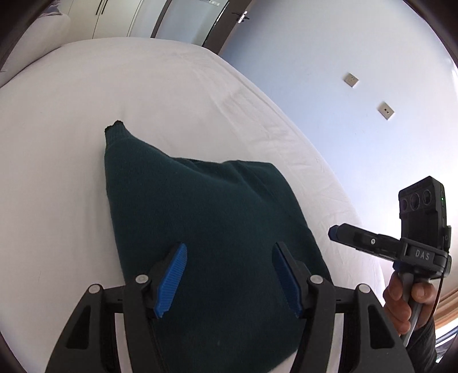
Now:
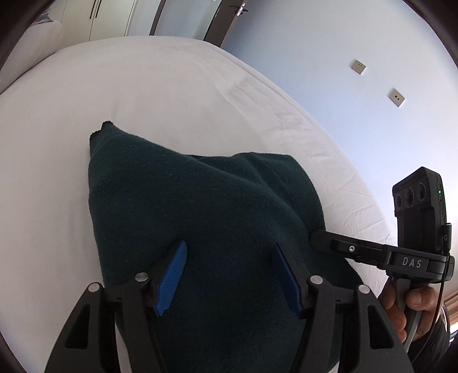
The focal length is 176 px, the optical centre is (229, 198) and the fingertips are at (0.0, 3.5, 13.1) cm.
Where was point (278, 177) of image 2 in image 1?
[260, 181]
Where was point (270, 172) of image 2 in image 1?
[252, 177]
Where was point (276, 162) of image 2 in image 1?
[258, 169]
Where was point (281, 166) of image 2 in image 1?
[263, 172]
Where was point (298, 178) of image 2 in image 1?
[278, 183]
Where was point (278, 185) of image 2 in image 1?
[260, 188]
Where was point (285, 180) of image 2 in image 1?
[266, 183]
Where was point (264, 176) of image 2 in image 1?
[248, 181]
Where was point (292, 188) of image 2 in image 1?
[272, 190]
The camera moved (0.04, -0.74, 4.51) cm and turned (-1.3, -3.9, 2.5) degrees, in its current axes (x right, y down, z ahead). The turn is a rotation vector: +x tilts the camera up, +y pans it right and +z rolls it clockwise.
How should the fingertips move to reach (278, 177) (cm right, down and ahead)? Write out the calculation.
In image 1: (260, 181)
Lens distortion: too large to triangulate
Estimated depth ≈ 15.4 cm
Right of the camera = (x - centre x) · depth / focal length = (278 - 229) · 15.4 / 176 = 4.3 cm
Down from the camera = (y - centre y) · depth / focal length = (177 - 198) · 15.4 / 176 = -1.8 cm
From the fingertips = (right, down, depth) - fingertips = (4.3, -1.8, 15.4) - (0.0, 3.5, 13.1) = (4.3, -5.3, 2.3) cm
Between the fingers? no
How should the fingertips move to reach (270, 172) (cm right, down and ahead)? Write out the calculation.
In image 1: (252, 177)
Lens distortion: small
With the camera's turn undone = (252, 177) rotated by (1.3, 3.9, -2.5) degrees = (263, 171)
Shift in x = 263 - 270 = -7 px, too small to triangulate
Estimated depth ≈ 15.3 cm
Right of the camera = (x - centre x) · depth / focal length = (270 - 229) · 15.3 / 176 = 3.6 cm
Down from the camera = (y - centre y) · depth / focal length = (172 - 198) · 15.3 / 176 = -2.3 cm
From the fingertips = (right, down, depth) - fingertips = (3.6, -2.3, 15.3) - (0.0, 3.5, 13.1) = (3.6, -5.8, 2.2) cm
Between the fingers? no
